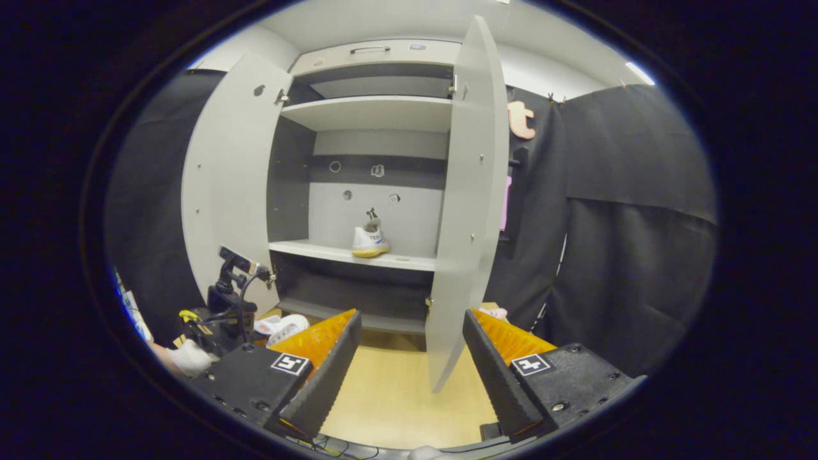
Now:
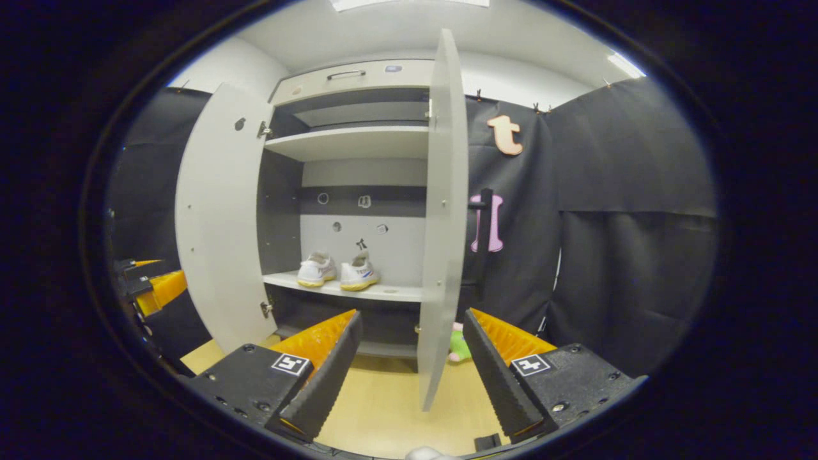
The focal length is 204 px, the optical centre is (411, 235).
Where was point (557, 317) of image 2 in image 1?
[558, 303]
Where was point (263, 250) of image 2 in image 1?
[271, 215]
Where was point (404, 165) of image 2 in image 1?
[420, 138]
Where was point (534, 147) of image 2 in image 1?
[546, 134]
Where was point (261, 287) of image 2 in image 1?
[266, 255]
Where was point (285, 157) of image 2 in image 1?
[299, 125]
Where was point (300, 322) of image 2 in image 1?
[303, 295]
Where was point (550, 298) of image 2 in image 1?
[552, 284]
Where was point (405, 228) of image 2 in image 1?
[418, 198]
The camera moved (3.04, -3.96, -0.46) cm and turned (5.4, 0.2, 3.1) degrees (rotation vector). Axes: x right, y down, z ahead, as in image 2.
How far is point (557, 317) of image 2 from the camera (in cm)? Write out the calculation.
In image 1: (558, 303)
Lens distortion: too large to triangulate
Estimated depth ≈ 78.5 cm
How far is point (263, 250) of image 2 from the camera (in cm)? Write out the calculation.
In image 1: (271, 215)
Lens distortion: too large to triangulate
Estimated depth ≈ 43.3 cm
